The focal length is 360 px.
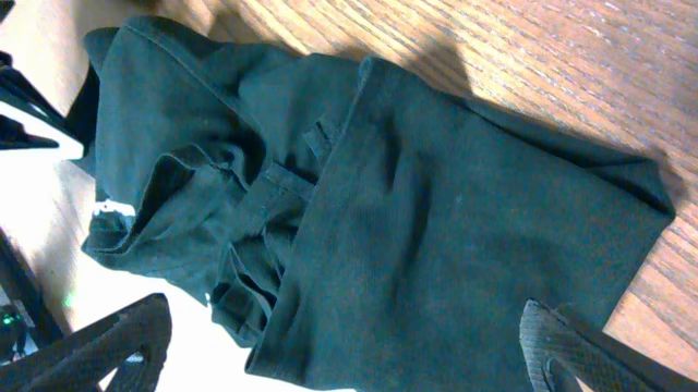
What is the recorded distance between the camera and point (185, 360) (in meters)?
0.327

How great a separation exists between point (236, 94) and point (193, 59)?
33mm

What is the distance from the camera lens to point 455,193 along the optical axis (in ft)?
0.664

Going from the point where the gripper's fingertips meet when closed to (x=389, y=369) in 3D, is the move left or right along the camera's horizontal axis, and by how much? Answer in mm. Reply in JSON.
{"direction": "right", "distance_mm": 26}

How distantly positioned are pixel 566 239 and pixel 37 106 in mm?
368

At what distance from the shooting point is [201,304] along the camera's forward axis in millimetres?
305

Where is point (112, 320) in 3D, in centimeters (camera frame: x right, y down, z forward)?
(-5.0, 2.7, 7.5)

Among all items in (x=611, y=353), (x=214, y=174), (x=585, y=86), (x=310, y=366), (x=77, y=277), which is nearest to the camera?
(x=611, y=353)

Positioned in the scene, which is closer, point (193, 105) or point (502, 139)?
point (502, 139)

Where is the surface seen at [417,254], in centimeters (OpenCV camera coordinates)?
(4.2, 3.5, 20.7)

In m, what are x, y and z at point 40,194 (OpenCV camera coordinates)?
(-0.371, 0.000, 0.427)

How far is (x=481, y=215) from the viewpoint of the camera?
19.8 centimetres

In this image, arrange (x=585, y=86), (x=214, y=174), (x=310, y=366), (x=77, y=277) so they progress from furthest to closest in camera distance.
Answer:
(x=77, y=277)
(x=214, y=174)
(x=310, y=366)
(x=585, y=86)

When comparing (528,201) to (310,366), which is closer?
(528,201)

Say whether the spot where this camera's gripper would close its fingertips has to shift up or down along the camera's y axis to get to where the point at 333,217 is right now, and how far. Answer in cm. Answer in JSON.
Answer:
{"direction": "up", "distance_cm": 2.2}

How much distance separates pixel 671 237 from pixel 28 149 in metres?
0.407

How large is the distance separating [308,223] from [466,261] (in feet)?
0.307

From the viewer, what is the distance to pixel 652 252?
0.167m

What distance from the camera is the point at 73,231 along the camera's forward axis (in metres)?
0.398

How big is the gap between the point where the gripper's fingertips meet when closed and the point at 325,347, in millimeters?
124

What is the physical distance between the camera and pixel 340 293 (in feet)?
0.657

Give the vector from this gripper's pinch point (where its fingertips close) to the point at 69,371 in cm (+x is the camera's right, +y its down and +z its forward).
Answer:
(-4.8, -0.4, -3.3)

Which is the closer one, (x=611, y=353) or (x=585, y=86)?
(x=611, y=353)

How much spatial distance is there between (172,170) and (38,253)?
352 millimetres

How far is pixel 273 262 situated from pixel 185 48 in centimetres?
14.6

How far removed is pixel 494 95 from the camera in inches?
7.62

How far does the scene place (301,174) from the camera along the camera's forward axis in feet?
0.728
